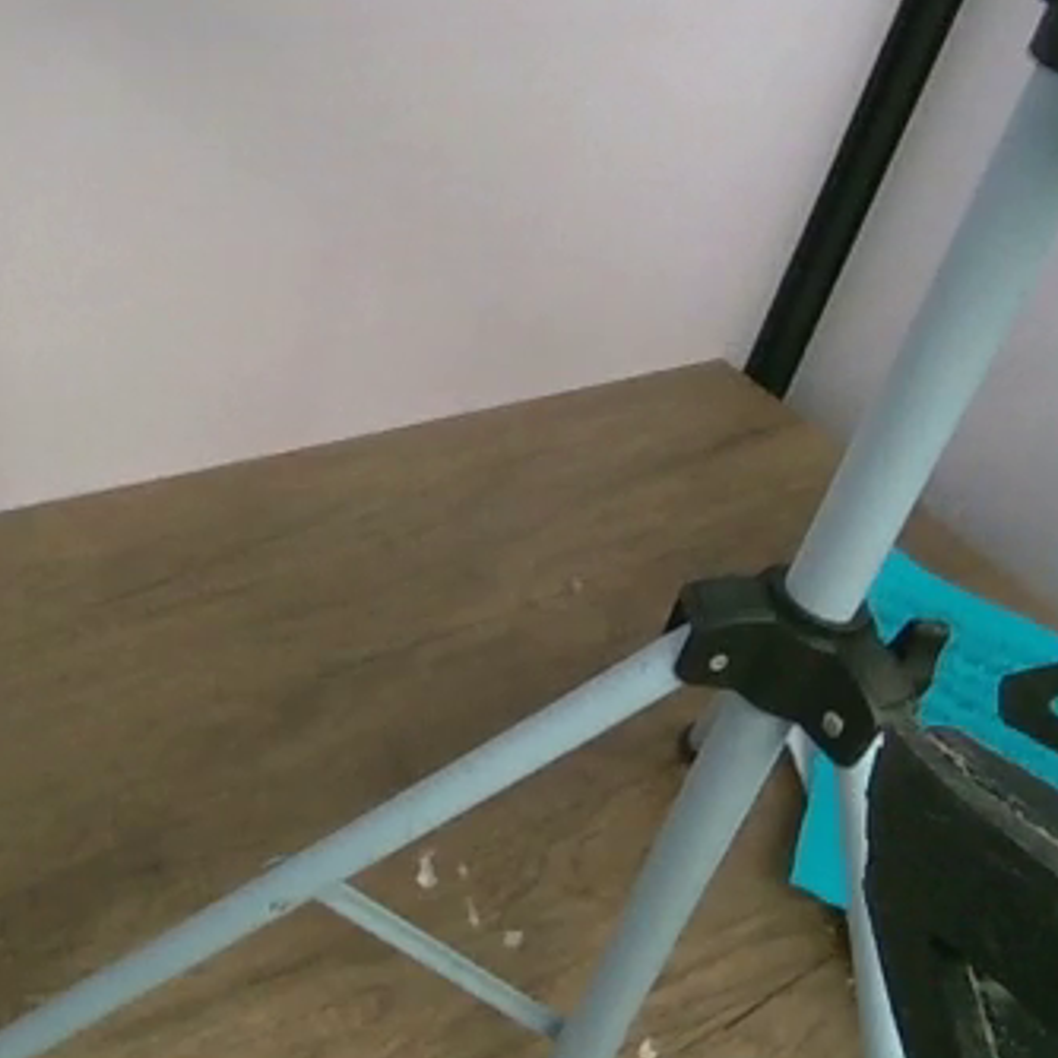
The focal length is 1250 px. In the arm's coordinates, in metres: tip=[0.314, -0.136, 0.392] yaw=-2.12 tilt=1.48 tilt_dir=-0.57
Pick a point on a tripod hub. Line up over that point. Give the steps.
Tripod hub: at (799, 663)
Going straight down, the gripper lands: below the image
Gap right in the image ≈ 0.132 m
Gap up in the image ≈ 0.166 m
Image right, in the arm's axes = (cos(yaw), sin(yaw)) = (cos(-2.12), sin(-2.12)) = (-0.522, -0.853)
Image up, in the arm's axes = (-sin(yaw), cos(yaw)) = (0.853, -0.522)
Move = gap right * image right + gap up * image up = 0.132 * (-0.522, -0.853) + 0.166 * (0.853, -0.522) = (0.073, -0.199) m
New position = tip + move = (0.314, -0.136) + (0.073, -0.199) = (0.387, -0.335) m
Length of the move = sqrt(0.073^2 + (-0.199)^2) = 0.212 m
Lined up before the move (within 0.02 m)? 0.212 >= 0.02, so no
